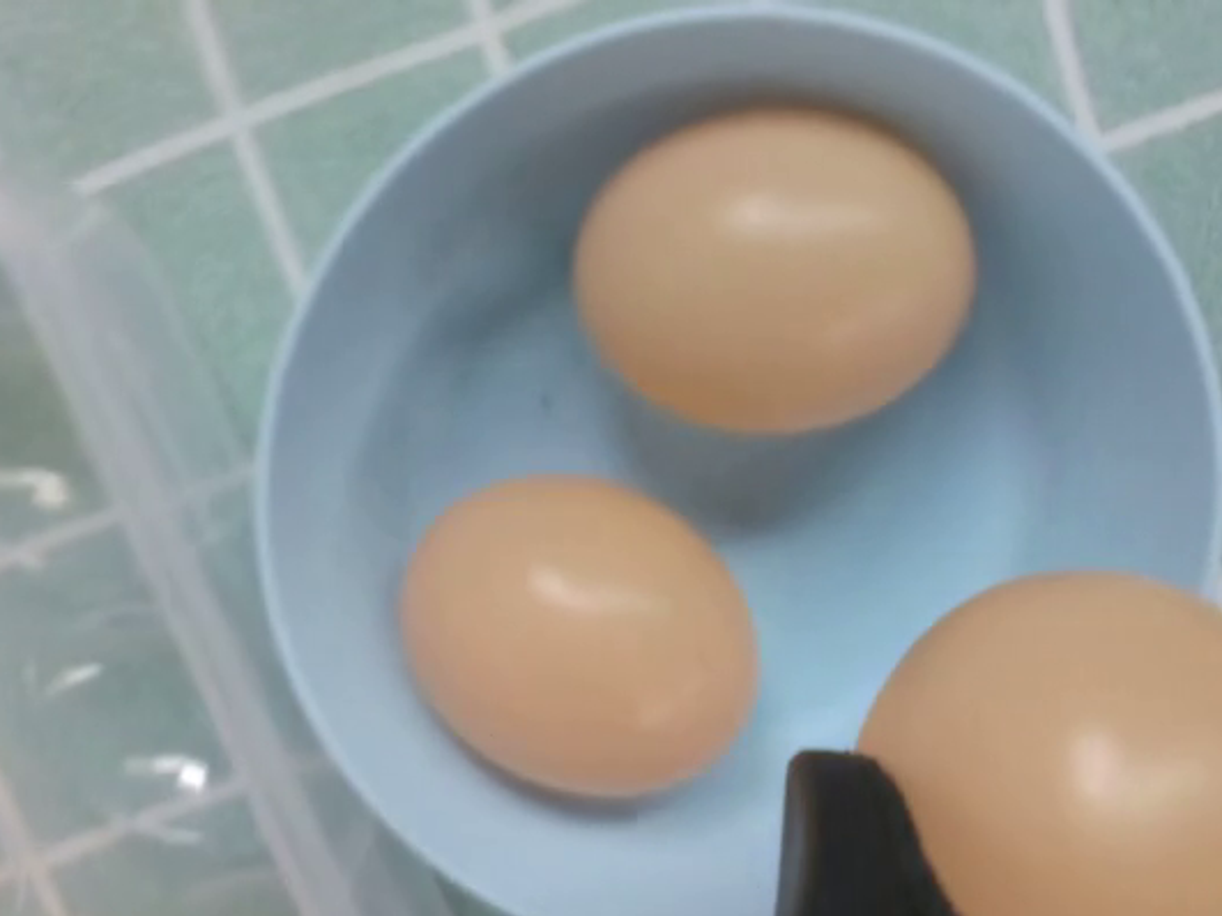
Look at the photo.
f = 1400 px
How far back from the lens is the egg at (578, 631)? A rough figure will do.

That's 7 inches.

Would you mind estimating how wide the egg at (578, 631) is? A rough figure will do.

Roughly 2 inches.

